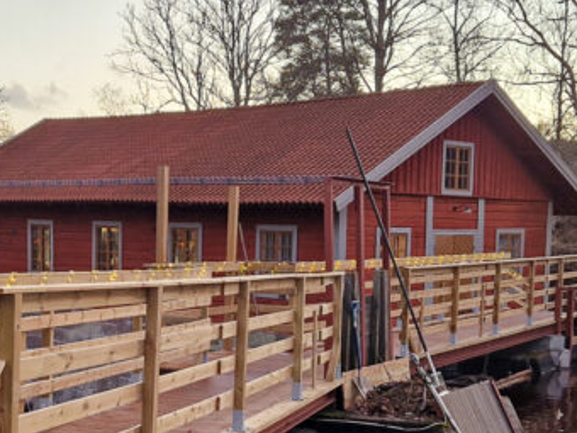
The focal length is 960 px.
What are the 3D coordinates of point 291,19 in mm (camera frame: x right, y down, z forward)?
(-15, -6442, 32968)

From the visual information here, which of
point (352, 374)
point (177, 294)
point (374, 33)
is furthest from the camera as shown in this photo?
point (374, 33)

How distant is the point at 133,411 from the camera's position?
309 inches

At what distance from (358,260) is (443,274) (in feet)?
12.7

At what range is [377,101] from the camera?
20.8m

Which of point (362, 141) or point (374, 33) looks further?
point (374, 33)

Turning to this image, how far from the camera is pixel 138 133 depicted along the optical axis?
23.5 m

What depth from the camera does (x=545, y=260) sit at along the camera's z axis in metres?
18.2

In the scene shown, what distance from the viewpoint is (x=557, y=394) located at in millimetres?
16419

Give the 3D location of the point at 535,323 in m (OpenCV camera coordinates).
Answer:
(4.36, 1.95, 17.61)

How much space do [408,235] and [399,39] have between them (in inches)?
544

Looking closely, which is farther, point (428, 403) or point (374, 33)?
point (374, 33)

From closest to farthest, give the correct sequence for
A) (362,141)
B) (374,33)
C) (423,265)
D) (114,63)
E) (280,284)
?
(280,284)
(423,265)
(362,141)
(374,33)
(114,63)

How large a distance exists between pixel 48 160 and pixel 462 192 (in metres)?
9.78

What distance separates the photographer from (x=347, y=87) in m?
33.3

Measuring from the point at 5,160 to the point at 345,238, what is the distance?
1056 cm

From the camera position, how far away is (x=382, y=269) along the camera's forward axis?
1114 cm

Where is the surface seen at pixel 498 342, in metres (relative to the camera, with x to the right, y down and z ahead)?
(3.31, 2.03, 15.66)

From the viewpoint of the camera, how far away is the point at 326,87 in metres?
33.4

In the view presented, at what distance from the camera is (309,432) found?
10.4 metres

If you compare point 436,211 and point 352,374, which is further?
point 436,211

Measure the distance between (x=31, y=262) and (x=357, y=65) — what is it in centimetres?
1469

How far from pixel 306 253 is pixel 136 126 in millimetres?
7630
